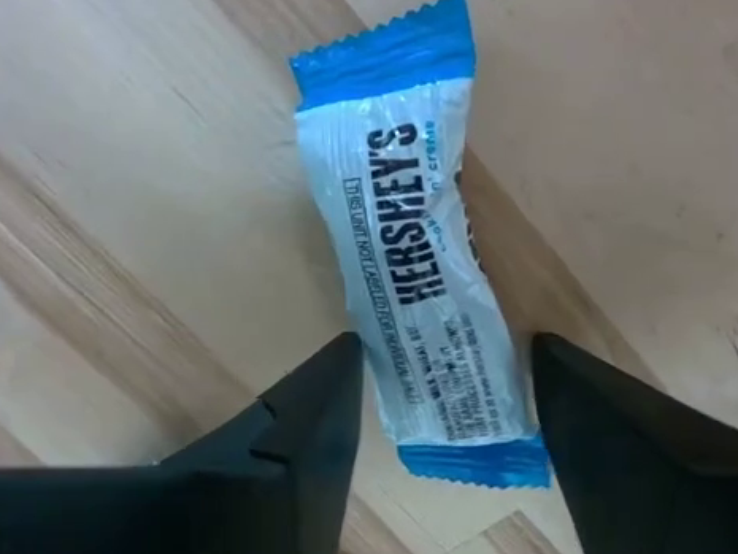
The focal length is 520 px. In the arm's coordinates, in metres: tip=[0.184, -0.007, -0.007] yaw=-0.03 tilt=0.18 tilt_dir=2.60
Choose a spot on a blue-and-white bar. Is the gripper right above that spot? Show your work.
Blue-and-white bar: pixel (418, 253)
Spot straight below the gripper: (461, 362)
Error right in the image ≈ -0.008 m
Error up in the image ≈ 0.026 m
Image right, in the arm's axes = (cos(yaw), sin(yaw)) = (cos(-0.03), sin(-0.03)) = (1.000, -0.030)
Image up, in the arm's axes = (-sin(yaw), cos(yaw)) = (0.030, 1.000)
Move = error right × image right + error up × image up = -0.008 × (1.000, -0.030) + 0.026 × (0.030, 1.000) = (-0.007, 0.026) m
Goal = tip + move = (0.184, -0.007) + (-0.007, 0.026) = (0.177, 0.019) m
Distance to move = √((-0.007)² + 0.026²) = 0.027 m
Lined up (within 0.02 m)? 0.027 ≥ 0.02, so no
